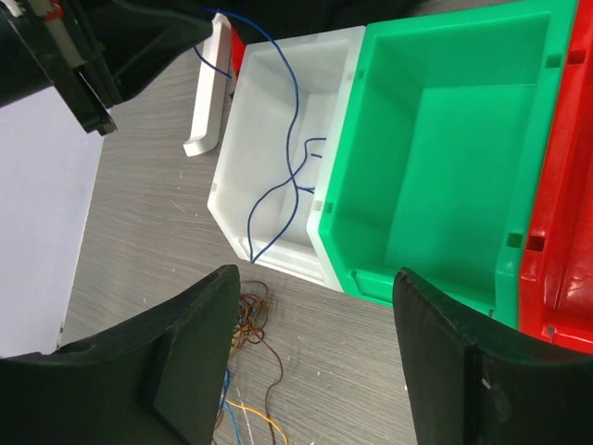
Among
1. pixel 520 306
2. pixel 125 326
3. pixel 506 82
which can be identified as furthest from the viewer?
pixel 506 82

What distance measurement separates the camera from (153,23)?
0.229 metres

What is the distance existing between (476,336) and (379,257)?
0.225 metres

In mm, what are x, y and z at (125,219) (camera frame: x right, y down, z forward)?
(-244, -5, 589)

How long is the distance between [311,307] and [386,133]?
161 mm

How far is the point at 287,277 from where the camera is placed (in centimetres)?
37.3

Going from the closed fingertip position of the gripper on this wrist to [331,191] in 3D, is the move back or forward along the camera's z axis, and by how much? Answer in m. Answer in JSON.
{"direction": "forward", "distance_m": 0.109}

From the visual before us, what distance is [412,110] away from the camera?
0.993ft

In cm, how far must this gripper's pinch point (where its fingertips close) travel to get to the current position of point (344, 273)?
13.1

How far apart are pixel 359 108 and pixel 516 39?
9.5cm

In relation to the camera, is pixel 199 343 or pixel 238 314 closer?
pixel 199 343

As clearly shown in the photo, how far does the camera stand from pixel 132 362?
6.8cm

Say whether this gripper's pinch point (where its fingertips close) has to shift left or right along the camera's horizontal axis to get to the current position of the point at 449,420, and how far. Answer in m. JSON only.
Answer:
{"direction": "right", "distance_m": 0.026}

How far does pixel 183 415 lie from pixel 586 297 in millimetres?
230

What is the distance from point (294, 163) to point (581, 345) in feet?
0.895

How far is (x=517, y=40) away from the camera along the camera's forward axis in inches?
8.47

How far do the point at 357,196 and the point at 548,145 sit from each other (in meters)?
0.117

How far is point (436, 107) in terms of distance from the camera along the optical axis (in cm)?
30.1

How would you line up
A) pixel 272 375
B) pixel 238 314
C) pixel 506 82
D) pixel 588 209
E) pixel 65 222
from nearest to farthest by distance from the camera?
pixel 588 209 < pixel 506 82 < pixel 272 375 < pixel 238 314 < pixel 65 222

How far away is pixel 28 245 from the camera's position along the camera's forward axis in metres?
0.699

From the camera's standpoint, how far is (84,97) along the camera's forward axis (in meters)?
0.204

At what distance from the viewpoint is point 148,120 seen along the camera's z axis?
1.946ft

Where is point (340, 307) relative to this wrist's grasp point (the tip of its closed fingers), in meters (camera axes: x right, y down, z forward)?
(0.031, 0.050, 0.182)

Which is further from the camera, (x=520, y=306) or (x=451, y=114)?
(x=451, y=114)

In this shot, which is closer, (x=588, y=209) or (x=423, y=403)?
(x=423, y=403)

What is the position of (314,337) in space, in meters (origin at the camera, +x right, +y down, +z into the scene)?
(0.016, 0.099, 0.342)

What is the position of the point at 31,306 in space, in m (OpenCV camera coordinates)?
(-0.454, 0.145, 0.712)
